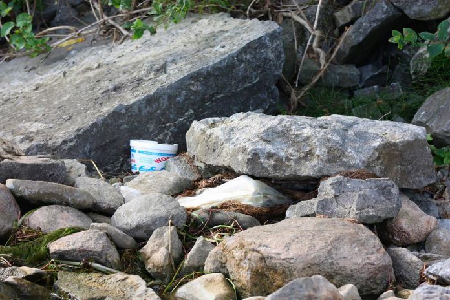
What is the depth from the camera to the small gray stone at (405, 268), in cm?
313.3
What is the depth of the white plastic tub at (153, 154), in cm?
463.3
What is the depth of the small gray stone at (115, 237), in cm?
338.5
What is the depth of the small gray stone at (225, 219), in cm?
363.1
